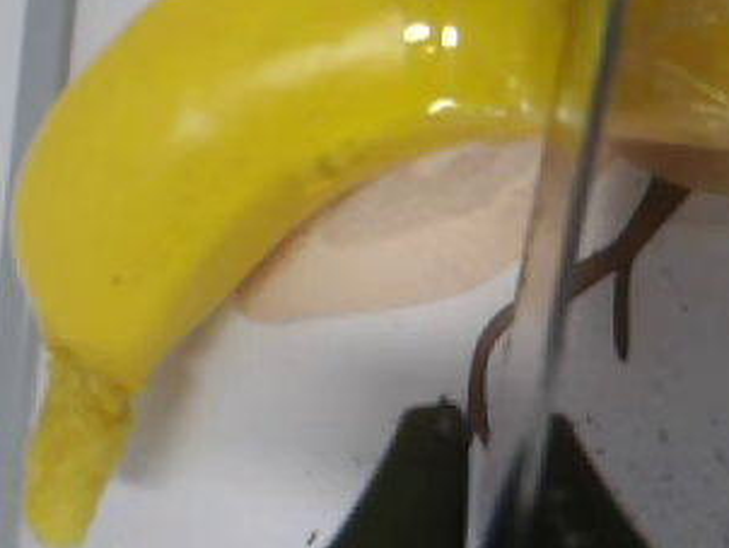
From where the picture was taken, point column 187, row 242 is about 136mm away.
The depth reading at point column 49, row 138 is 136mm.
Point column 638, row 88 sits 116mm from the camera.
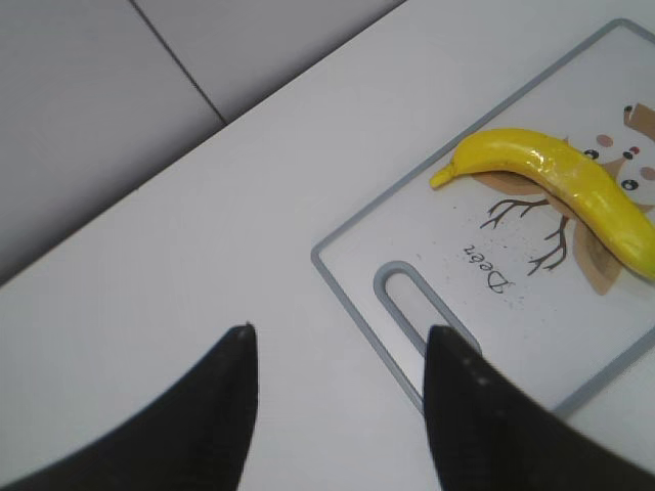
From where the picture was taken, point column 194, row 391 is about 87mm away.
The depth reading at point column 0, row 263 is 566mm.
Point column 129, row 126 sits 522mm from the camera.
